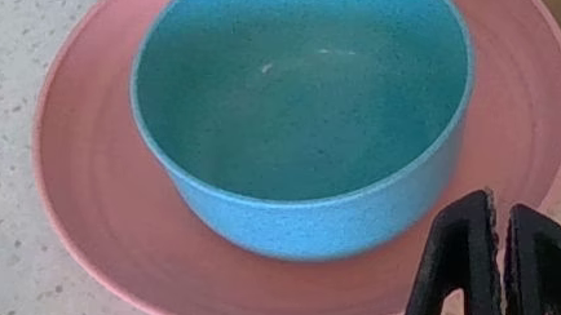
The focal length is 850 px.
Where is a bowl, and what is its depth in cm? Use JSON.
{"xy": [306, 54], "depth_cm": 31.9}
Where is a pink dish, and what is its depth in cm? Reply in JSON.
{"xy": [237, 293], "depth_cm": 27.0}
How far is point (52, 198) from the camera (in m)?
0.273
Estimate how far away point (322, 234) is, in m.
0.252
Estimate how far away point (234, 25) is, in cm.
30.7
